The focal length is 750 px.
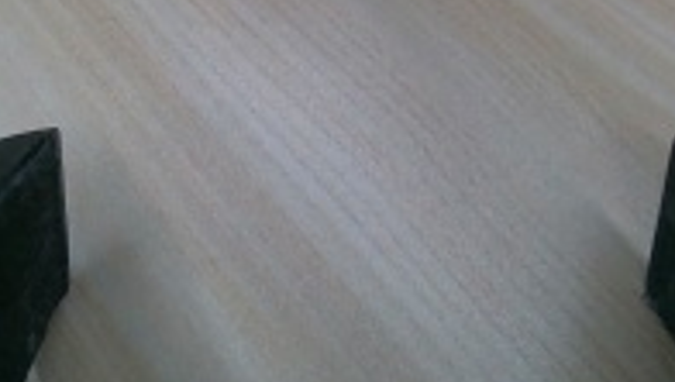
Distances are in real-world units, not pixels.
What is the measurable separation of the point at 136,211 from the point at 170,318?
17 millimetres

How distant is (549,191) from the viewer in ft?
0.37

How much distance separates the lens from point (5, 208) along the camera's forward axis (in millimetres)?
71

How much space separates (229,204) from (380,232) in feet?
0.07

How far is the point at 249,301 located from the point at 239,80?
36 mm

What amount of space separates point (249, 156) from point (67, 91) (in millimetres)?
32

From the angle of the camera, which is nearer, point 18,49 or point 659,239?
point 659,239

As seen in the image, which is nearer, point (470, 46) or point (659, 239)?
point (659, 239)

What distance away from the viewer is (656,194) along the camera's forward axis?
0.379ft

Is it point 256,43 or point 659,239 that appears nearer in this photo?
point 659,239

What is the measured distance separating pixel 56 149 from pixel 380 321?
0.05 metres

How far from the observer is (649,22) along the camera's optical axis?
0.13 m

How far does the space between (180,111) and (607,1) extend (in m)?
0.07

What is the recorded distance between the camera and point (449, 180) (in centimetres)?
11.4

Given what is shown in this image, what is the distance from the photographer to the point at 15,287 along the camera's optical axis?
0.245ft

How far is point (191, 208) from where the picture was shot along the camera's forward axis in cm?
10.9

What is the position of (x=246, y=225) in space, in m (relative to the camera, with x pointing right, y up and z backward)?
(-0.013, -0.005, -0.109)

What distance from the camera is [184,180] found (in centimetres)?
11.1

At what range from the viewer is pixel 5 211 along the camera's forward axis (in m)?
0.07

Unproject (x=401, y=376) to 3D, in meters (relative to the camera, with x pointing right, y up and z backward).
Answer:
(0.008, -0.024, -0.102)

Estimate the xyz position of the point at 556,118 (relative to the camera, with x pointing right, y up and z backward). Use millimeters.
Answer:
(34, 12, -119)
